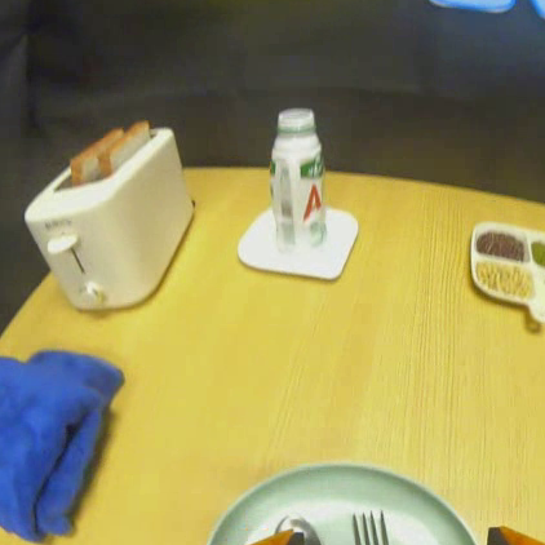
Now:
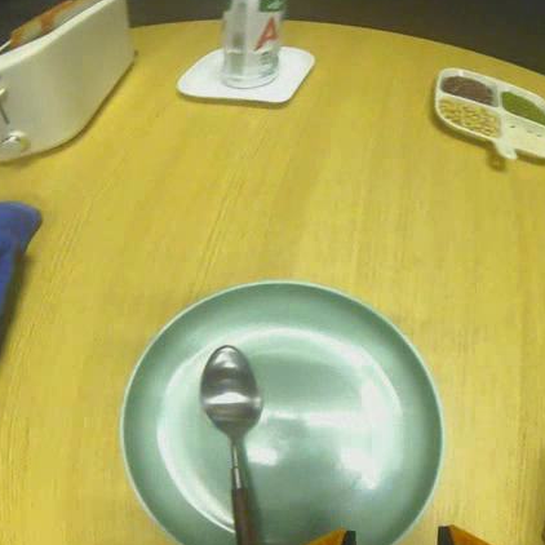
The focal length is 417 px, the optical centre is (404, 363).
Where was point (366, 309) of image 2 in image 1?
[418, 486]
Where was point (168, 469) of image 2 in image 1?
out of view
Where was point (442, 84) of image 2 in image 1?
[476, 244]
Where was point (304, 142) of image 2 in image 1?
[357, 320]
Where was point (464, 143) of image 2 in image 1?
[501, 309]
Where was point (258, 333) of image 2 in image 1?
[323, 506]
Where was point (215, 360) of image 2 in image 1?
[285, 526]
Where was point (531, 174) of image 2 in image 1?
out of view
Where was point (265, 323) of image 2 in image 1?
[329, 497]
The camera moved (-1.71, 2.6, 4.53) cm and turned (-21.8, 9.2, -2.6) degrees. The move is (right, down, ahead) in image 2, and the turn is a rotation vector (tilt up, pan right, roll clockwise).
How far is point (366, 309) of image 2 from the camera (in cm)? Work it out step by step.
Same point in image 1: (418, 486)
Lens distortion: too large to triangulate
Estimated depth ≈ 27.1 cm
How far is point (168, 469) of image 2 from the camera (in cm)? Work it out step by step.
Same point in image 1: out of view, so can't triangulate
Estimated depth ≈ 22.8 cm
